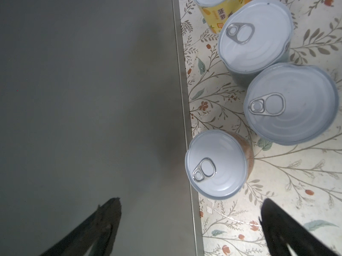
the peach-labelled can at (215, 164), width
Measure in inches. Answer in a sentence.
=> Edge to edge, the peach-labelled can at (215, 164) spans 2.9 inches.
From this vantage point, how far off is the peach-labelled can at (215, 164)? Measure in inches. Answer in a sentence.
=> Relative to the camera, the peach-labelled can at (215, 164) sits at a depth of 6.6 inches.
